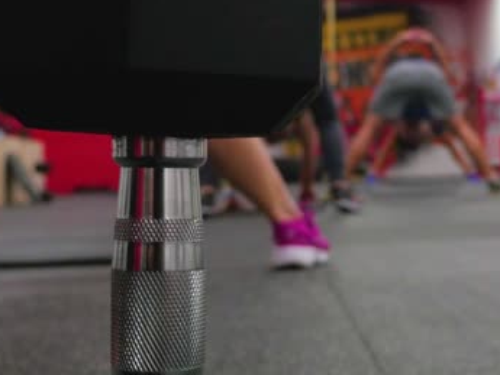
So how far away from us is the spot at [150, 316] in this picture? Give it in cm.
127 cm

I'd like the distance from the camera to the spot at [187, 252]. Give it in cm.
129 cm

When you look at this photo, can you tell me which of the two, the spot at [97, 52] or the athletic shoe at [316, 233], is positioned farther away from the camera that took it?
the athletic shoe at [316, 233]

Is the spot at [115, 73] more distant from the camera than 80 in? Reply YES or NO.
NO

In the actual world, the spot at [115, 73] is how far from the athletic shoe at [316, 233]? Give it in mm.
1173 mm

